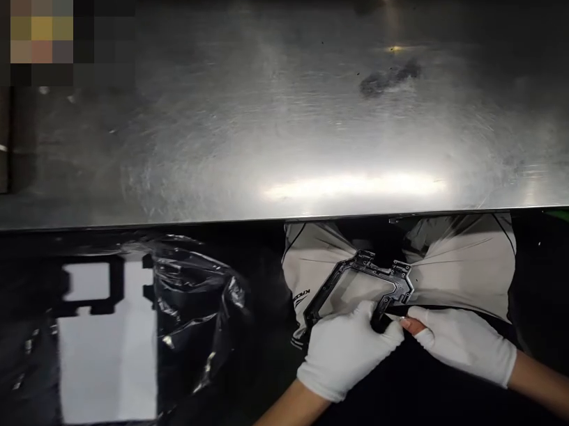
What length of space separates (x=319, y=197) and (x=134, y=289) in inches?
22.57

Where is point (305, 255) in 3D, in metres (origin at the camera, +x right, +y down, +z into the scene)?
(0.038, 0.115, 0.500)

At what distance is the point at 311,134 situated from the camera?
302mm

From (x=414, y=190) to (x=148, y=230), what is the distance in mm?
441

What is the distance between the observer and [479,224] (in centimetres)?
30.7

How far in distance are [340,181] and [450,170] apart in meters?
0.137

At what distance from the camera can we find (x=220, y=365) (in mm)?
450

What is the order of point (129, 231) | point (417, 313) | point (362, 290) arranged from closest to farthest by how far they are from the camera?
point (417, 313) → point (362, 290) → point (129, 231)

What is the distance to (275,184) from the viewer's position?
0.311 m

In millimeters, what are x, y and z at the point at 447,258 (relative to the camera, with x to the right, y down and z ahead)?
(274, 112, 337)

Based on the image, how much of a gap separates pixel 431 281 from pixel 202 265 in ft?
1.307

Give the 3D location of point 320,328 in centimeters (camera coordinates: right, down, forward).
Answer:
(4.2, 20.4, 31.0)

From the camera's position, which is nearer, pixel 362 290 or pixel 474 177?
pixel 474 177

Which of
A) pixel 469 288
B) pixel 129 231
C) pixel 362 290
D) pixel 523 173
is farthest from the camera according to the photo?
pixel 129 231

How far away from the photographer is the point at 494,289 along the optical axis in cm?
28.3

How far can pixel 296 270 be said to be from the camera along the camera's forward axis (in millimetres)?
504

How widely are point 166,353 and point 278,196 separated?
15.83 inches

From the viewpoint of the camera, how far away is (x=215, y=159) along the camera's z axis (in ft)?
1.131

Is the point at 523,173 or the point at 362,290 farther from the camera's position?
the point at 362,290

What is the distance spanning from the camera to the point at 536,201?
0.181 m

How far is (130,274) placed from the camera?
0.704 metres

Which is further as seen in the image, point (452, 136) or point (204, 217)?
point (204, 217)

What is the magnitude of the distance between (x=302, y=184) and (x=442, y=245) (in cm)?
29.0
